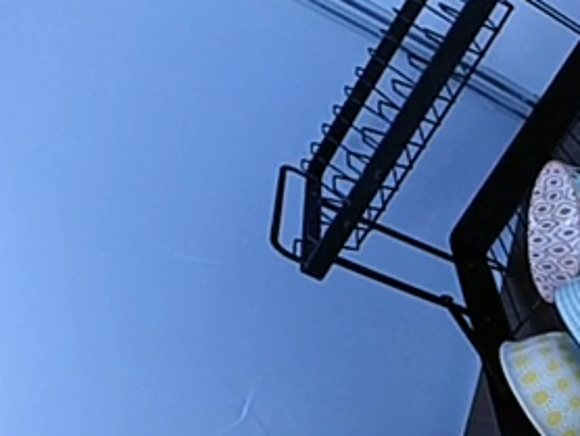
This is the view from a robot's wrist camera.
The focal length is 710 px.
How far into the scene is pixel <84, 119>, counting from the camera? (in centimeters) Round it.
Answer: 73 centimeters
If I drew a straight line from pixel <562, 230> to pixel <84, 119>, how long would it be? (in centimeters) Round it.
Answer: 49 centimeters
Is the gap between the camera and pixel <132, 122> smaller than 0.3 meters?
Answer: No
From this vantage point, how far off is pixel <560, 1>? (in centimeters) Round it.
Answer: 70 centimeters
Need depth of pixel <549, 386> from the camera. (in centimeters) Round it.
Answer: 43 centimeters
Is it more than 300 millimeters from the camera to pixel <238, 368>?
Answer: Yes
